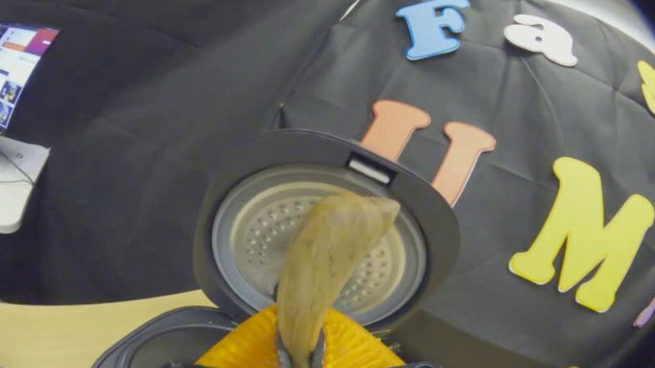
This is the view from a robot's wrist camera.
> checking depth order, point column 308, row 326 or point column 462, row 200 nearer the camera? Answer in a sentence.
Checking point column 308, row 326 against point column 462, row 200, the one with less depth is point column 308, row 326.
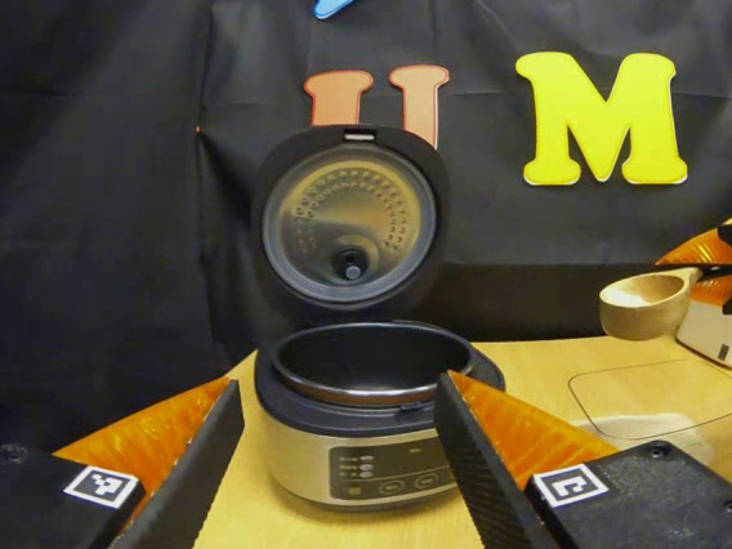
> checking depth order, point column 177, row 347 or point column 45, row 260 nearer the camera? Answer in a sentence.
Checking point column 177, row 347 against point column 45, row 260, the one with less depth is point column 45, row 260.
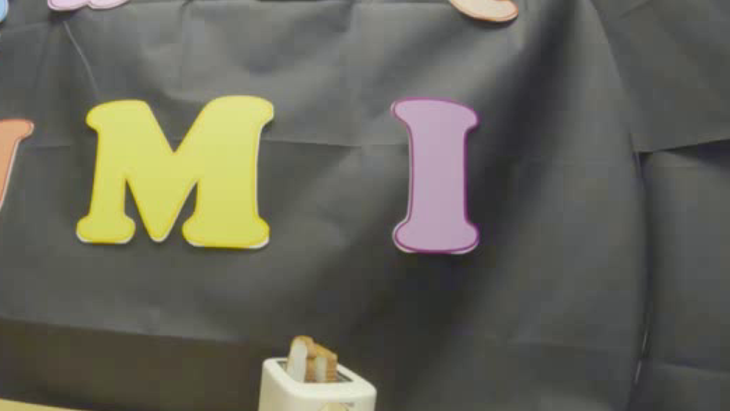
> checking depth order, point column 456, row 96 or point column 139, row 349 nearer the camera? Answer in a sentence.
Checking point column 456, row 96 against point column 139, row 349, the one with less depth is point column 139, row 349.
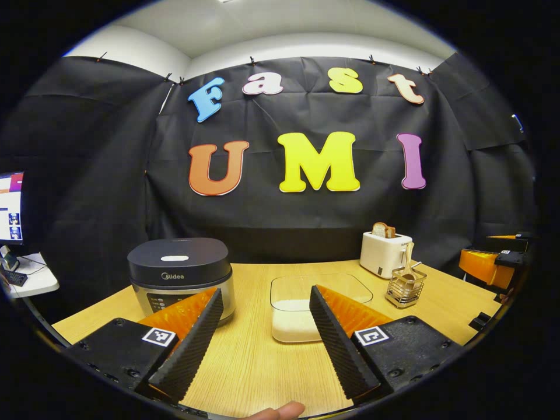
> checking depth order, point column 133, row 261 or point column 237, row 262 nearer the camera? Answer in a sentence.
Checking point column 133, row 261 against point column 237, row 262, the one with less depth is point column 133, row 261.
